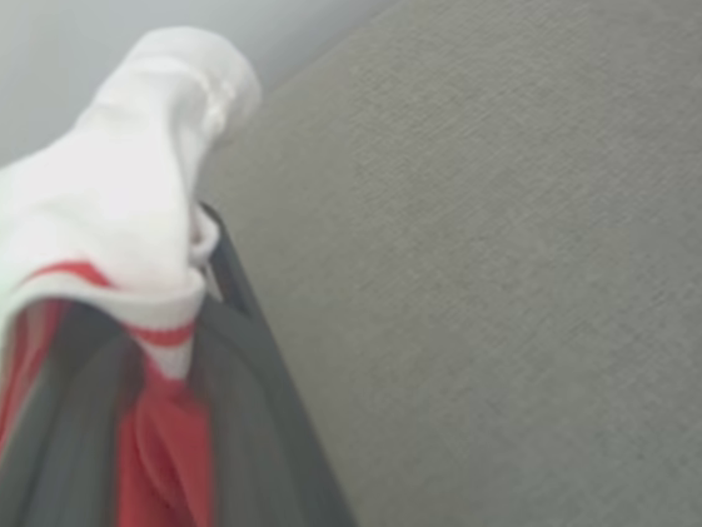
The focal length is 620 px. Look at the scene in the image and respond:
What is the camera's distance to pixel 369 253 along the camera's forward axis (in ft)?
1.044

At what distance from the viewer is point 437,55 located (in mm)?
383

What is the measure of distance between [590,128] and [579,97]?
0.022m

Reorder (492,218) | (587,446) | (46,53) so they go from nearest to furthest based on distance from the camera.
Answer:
(587,446)
(492,218)
(46,53)

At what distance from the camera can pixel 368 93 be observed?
1.231ft

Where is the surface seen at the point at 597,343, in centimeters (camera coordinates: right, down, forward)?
(9.8, 3.1, 28.9)

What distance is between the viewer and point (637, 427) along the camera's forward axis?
0.898ft

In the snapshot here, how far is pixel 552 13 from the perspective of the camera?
38.8 cm

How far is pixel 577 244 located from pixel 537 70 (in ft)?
0.367

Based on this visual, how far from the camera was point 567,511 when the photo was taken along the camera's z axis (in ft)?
0.859

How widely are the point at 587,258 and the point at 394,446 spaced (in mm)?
120

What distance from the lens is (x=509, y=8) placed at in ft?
1.300

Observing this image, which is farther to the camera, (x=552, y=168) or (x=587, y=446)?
(x=552, y=168)

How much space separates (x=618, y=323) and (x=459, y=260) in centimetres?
6.7

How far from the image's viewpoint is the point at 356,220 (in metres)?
0.328

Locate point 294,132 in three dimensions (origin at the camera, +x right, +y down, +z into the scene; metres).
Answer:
(-0.033, -0.079, 0.367)

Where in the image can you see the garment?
(88,209)
